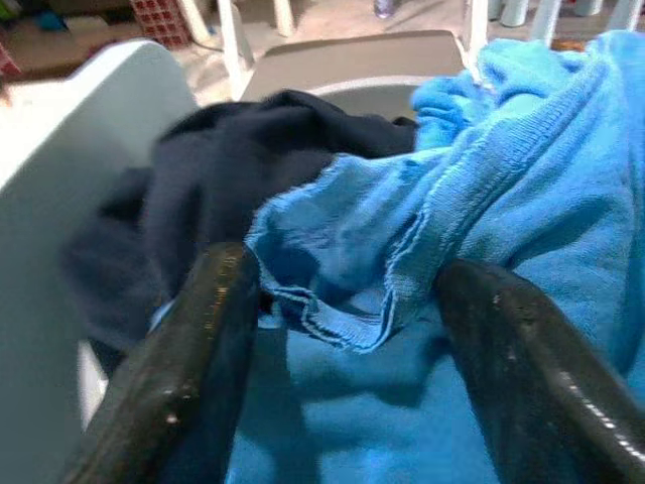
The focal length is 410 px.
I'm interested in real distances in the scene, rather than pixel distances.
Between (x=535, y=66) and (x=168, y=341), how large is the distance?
0.155 metres

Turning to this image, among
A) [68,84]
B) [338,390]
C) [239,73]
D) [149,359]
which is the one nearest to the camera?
[149,359]

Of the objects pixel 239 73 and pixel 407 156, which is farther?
pixel 239 73

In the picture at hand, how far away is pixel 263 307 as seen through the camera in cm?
11.1

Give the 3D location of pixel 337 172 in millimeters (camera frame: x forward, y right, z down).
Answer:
(110, 3, -18)

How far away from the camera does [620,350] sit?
96 millimetres

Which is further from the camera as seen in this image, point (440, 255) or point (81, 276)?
point (81, 276)

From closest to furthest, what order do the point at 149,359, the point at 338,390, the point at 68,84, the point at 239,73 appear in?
the point at 149,359 < the point at 338,390 < the point at 68,84 < the point at 239,73

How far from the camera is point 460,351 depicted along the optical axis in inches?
3.57

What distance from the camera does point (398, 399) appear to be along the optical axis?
98 mm

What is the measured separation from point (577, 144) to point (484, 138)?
0.025 meters

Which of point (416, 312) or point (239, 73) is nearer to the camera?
point (416, 312)

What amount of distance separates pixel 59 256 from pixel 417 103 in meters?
0.207

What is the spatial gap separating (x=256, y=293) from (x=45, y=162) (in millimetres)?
199

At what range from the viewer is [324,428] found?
0.098 m

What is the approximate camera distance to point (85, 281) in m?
0.183

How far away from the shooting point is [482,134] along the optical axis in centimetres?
10.5

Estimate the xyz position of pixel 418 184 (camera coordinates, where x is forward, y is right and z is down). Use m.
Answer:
(0.108, 0.025, -0.015)

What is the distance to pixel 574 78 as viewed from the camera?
113mm

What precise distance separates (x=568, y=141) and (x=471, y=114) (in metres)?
0.061

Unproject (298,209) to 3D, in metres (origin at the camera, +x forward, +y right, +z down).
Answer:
(0.113, -0.007, -0.009)

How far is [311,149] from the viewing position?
0.503 ft
